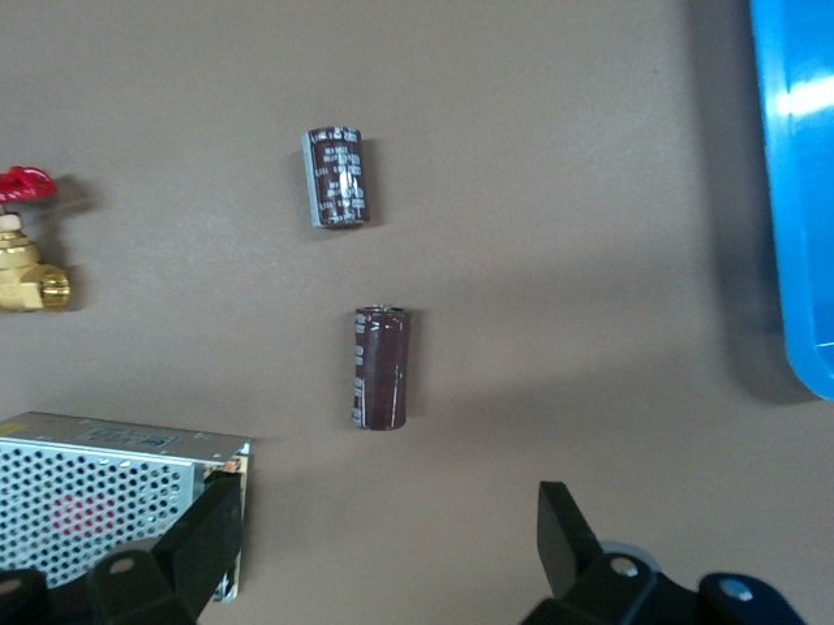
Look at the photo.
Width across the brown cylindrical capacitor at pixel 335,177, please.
~2.7 cm.
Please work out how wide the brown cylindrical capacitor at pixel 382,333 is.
~2.5 cm.
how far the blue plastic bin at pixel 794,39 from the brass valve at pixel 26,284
~42.0 cm.
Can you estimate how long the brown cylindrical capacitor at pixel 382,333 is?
~6.4 cm.
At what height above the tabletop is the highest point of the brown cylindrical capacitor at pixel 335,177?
~3.0 cm.
